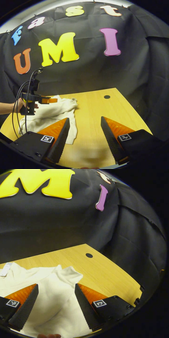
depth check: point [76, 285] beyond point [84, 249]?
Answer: No.
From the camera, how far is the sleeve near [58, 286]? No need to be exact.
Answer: 21 cm.
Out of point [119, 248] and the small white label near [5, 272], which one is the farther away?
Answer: Point [119, 248].
